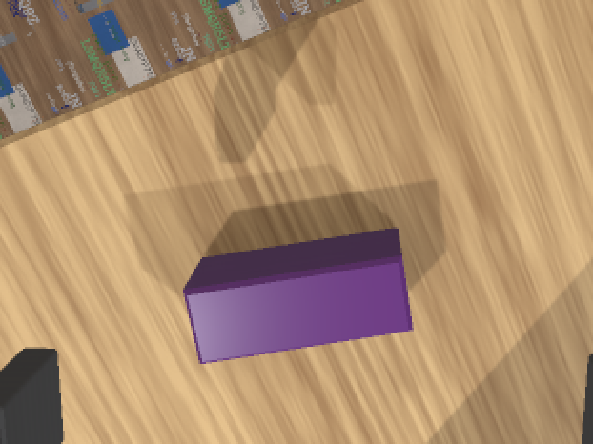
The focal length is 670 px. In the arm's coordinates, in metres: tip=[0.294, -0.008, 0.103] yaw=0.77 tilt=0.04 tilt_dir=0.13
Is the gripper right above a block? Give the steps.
Block: pixel (298, 296)
Going straight down, the gripper lands at: (333, 301)
Error right in the picture ≈ -0.010 m
Error up in the picture ≈ 0.001 m
Picture right, in the arm's axes = (cos(yaw), sin(yaw)) = (cos(0.77), sin(0.77)) = (0.718, 0.696)
Picture up, in the arm's axes = (-sin(yaw), cos(yaw)) = (-0.696, 0.718)
Move = error right · picture right + error up · picture up = -0.010 · (0.718, 0.696) + 0.001 · (-0.696, 0.718) = (-0.008, -0.006) m
Goal = tip + move = (0.294, -0.008) + (-0.008, -0.006) = (0.286, -0.014) m
Length of the move = √((-0.008)² + (-0.006)²) = 0.010 m
Lined up (within 0.02 m)? 0.010 < 0.02, so yes
